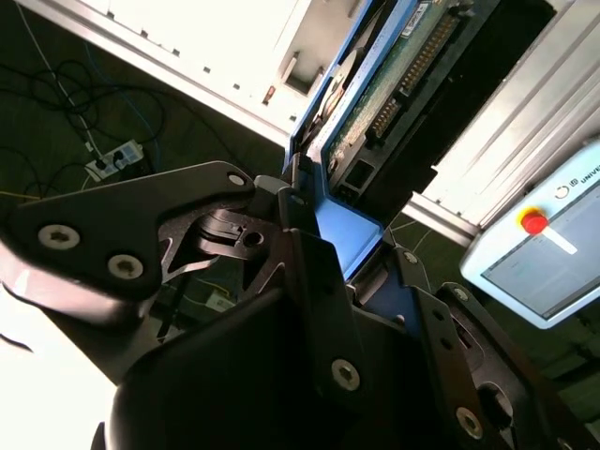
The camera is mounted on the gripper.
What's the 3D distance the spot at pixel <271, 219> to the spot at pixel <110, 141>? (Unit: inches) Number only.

56.5

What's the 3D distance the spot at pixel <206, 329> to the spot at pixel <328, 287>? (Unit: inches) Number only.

1.2

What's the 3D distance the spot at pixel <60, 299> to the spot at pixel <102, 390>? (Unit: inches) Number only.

0.7

